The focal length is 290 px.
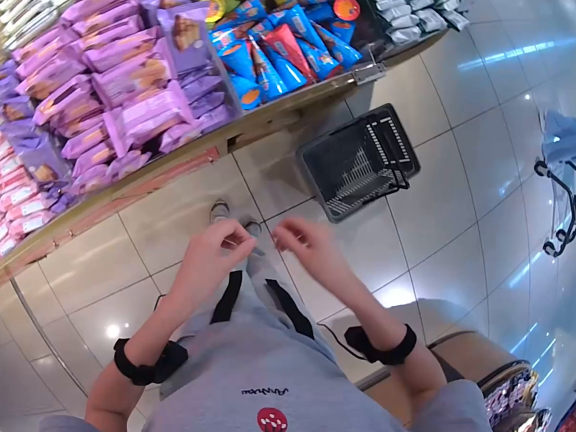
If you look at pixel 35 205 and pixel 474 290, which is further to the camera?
pixel 474 290

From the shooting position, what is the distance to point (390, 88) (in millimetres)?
1458

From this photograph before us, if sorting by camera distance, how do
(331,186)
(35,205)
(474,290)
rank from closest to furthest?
(35,205), (331,186), (474,290)

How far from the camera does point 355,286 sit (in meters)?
0.34

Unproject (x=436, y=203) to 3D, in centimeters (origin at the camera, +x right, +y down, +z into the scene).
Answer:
(87.2, -7.5, 155.7)

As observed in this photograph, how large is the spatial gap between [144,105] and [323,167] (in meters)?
1.12

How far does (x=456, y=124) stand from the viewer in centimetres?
159.4

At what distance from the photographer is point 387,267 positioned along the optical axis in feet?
5.21

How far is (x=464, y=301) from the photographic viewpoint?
1769 mm

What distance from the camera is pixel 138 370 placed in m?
0.29

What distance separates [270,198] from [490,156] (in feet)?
5.46

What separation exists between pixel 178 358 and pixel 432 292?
5.690 ft

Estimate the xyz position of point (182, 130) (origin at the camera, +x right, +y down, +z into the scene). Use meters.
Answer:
(-0.154, -0.127, 0.401)

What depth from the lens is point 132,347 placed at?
28.0 centimetres

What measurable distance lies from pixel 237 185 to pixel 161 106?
37.17 inches

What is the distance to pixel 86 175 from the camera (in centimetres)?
37.8

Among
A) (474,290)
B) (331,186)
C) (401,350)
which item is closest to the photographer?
(401,350)

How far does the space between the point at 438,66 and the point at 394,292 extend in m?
1.45

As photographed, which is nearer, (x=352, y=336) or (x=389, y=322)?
(x=389, y=322)

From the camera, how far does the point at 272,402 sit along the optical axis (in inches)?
7.92

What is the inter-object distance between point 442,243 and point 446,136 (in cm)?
64.8

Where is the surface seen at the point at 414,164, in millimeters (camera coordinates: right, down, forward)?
(585, -235, 1249)
